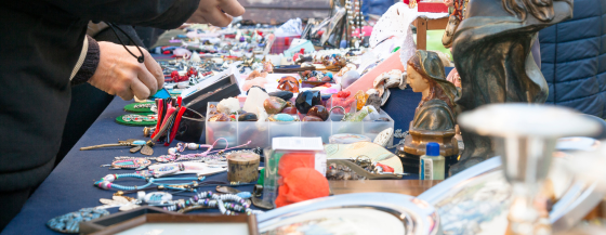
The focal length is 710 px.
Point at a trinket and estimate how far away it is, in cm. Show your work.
Position in the image: (124, 144)
Edges: (80, 147), (153, 144)
Apparent size = √((153 − 80)² + (147 − 144)²) = 73 px
True size ≈ 12.4 cm
Distance from the camera = focal length × true size ÷ apparent size = 710 × 12.4 ÷ 73 = 120.6 cm
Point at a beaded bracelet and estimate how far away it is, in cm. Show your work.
Position in the image: (215, 203)
Edges: (163, 207), (262, 211)
Apparent size = √((262 − 163)² + (211 − 207)²) = 99 px
True size ≈ 12.7 cm
Distance from the camera = focal length × true size ÷ apparent size = 710 × 12.7 ÷ 99 = 91.1 cm
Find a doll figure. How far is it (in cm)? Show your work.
Position in the image: (431, 106)
Edges: (426, 51), (447, 164)
Apparent size = √((447 − 426)² + (164 − 51)²) = 115 px
True size ≈ 16.9 cm
Distance from the camera = focal length × true size ÷ apparent size = 710 × 16.9 ÷ 115 = 104.3 cm
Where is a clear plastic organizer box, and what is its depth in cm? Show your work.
Position in the image: (287, 128)
Edges: (205, 130), (393, 126)
Apparent size = √((393 − 205)² + (130 − 126)²) = 188 px
True size ≈ 32.3 cm
Distance from the camera = focal length × true size ÷ apparent size = 710 × 32.3 ÷ 188 = 122.0 cm
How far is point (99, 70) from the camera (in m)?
1.139
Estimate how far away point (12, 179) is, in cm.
87.0
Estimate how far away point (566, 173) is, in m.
0.638
